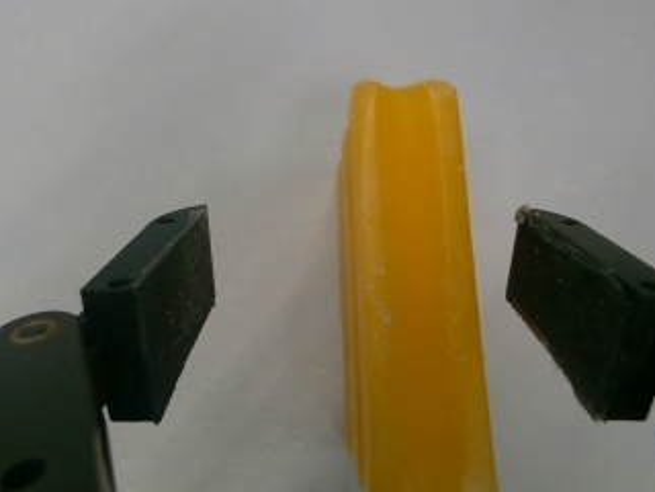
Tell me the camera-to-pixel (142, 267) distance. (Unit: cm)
7.7 centimetres.
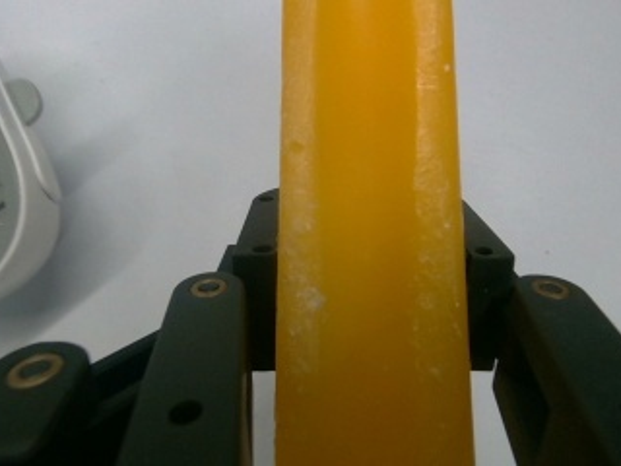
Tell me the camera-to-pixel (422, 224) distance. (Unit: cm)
7.4 centimetres.
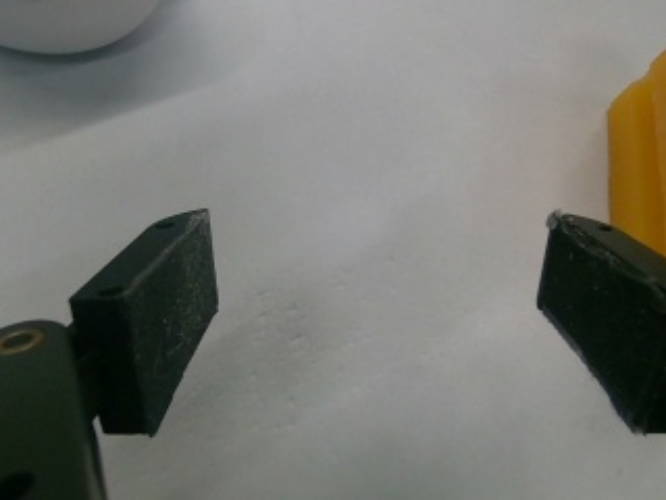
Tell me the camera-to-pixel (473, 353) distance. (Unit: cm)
14.2 centimetres.
